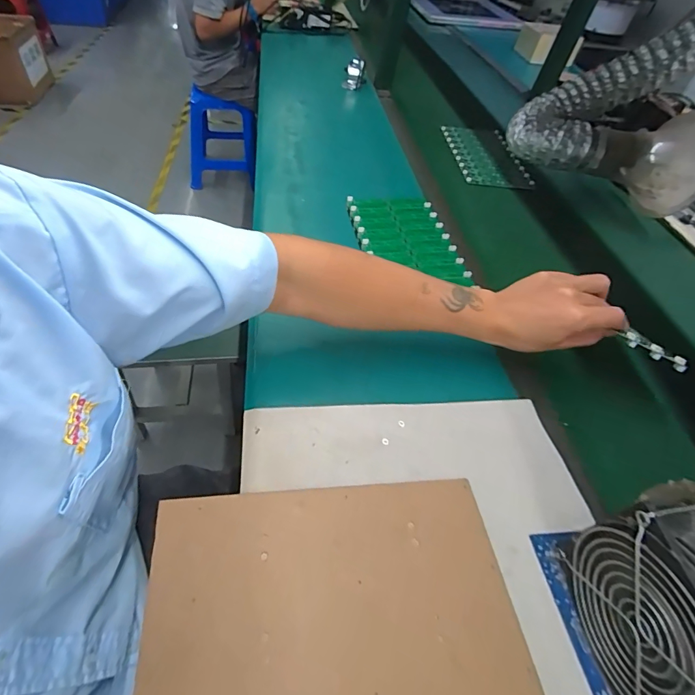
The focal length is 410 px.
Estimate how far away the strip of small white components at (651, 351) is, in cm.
41.9
